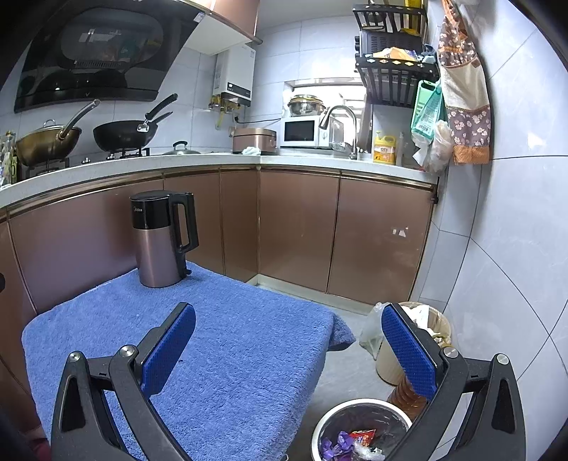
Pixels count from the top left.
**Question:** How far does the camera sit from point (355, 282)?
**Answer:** Depth: 1.104 meters.

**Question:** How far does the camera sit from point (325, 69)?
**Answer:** Depth: 1.316 meters.

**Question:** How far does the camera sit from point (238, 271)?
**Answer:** Depth: 1.182 meters.

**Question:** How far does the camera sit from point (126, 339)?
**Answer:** Depth: 0.315 meters.

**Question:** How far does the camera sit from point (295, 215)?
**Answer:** Depth: 1.146 meters.

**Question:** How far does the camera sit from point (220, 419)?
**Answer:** Depth: 0.212 meters.

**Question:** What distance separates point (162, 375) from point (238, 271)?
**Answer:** About 1.140 meters, straight-line.

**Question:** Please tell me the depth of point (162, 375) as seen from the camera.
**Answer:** I'd say 0.068 meters.

